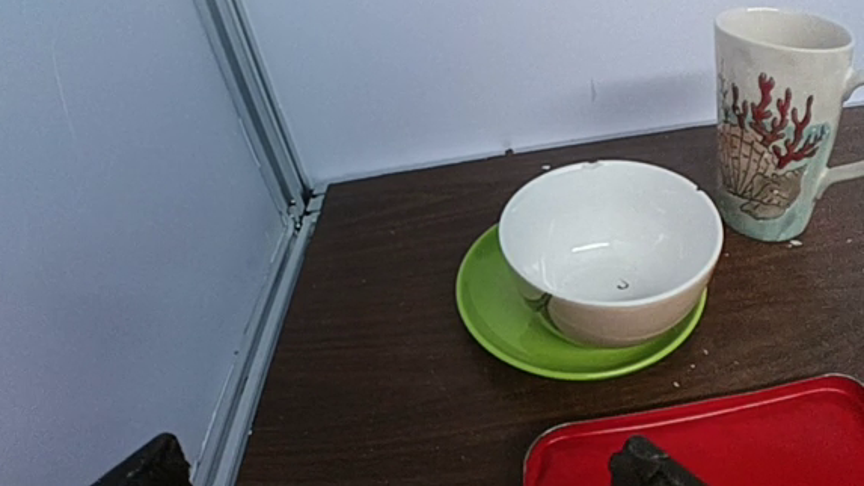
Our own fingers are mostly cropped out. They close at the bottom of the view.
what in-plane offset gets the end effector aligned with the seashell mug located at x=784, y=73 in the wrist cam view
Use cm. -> 21.0 cm to the right and 6.6 cm up should do it.
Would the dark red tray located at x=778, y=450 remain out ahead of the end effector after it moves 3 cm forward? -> yes
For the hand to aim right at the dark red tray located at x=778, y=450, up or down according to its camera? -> Direction: down.
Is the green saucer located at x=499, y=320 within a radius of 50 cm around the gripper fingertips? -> yes
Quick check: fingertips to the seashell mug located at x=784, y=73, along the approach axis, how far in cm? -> Roughly 16.4 cm ahead of the tips.
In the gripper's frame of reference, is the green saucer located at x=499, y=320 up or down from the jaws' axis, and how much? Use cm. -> For the arm to point straight at the green saucer located at x=499, y=320, its up/down shift in the gripper frame is 8.9 cm down.
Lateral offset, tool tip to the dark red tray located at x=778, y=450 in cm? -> Maybe 18.1 cm to the right.
